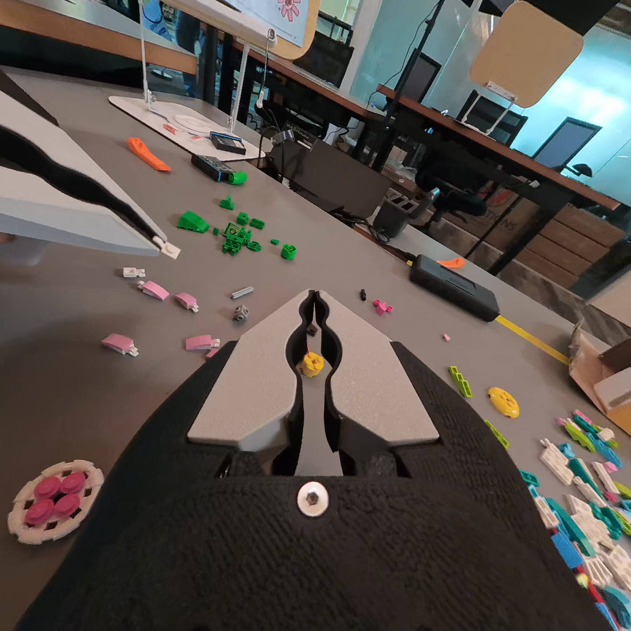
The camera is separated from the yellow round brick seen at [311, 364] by 19.9cm.
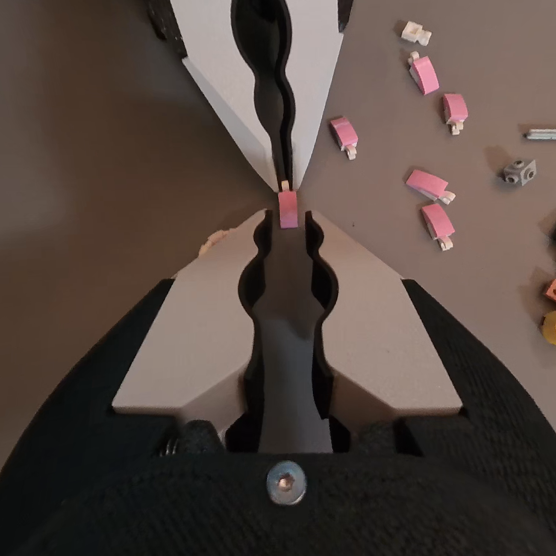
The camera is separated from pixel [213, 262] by 10.3cm.
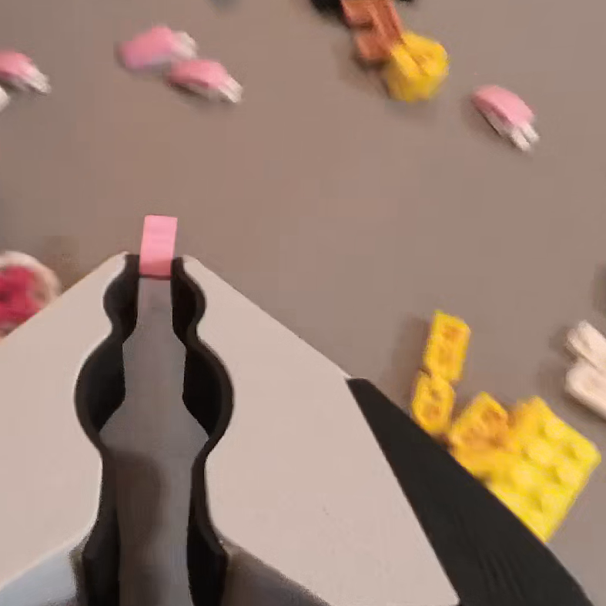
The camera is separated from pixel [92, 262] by 16.7cm.
